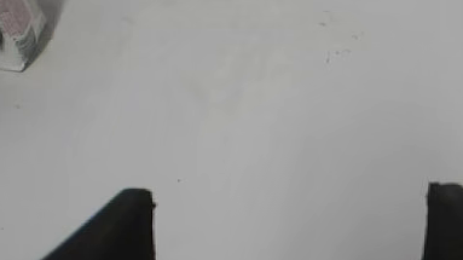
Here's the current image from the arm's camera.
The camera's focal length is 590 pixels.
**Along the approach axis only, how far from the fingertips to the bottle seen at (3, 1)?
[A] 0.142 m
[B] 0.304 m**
B

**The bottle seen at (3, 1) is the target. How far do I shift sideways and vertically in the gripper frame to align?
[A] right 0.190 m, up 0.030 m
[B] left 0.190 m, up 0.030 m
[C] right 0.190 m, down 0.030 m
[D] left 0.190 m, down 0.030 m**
D

